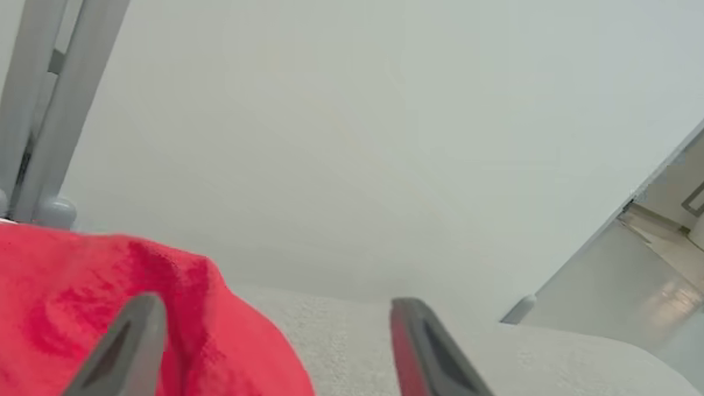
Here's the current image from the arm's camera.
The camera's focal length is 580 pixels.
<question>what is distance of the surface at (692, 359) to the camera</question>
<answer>2442 mm</answer>
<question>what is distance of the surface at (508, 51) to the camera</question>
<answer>741 mm</answer>
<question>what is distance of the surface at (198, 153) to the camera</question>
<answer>626 mm</answer>
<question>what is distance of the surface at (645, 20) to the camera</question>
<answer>817 mm</answer>
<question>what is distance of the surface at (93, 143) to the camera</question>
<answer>561 mm</answer>
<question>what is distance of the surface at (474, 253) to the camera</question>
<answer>974 mm</answer>
